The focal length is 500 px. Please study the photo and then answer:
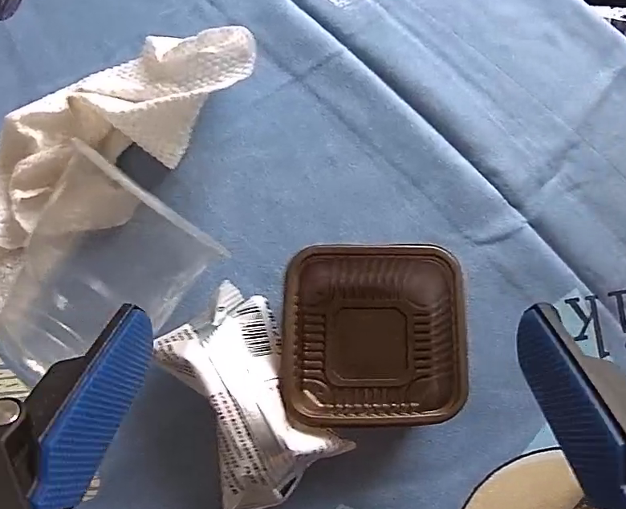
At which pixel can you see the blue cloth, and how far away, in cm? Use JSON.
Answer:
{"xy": [419, 104], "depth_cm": 24.3}

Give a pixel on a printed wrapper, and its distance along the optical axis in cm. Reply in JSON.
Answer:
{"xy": [250, 417], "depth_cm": 16.4}

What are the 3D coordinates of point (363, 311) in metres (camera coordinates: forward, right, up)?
(0.210, 0.021, -0.024)

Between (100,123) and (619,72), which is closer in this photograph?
(100,123)

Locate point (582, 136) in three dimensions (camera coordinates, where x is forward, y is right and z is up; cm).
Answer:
(23.9, 14.9, 6.1)

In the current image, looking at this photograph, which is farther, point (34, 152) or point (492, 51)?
point (492, 51)

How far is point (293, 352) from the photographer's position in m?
0.184

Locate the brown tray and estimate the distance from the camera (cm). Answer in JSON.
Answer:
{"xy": [375, 337], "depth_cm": 20.8}

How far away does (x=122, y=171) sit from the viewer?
9.08 inches

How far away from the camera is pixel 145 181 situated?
23.0cm

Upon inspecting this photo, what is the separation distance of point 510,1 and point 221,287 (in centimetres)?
24.8

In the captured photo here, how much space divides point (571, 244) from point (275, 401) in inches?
6.25

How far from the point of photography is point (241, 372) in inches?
6.76

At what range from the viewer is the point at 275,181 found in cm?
23.1

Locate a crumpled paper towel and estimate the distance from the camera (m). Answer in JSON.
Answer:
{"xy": [114, 136], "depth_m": 0.221}

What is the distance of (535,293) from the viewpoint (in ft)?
0.701

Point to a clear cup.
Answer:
(106, 289)

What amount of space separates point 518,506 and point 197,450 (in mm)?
140

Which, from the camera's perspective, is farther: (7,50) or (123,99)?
(7,50)

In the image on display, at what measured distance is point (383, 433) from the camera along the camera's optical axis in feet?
0.646

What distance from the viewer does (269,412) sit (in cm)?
16.8

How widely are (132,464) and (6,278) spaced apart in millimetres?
109
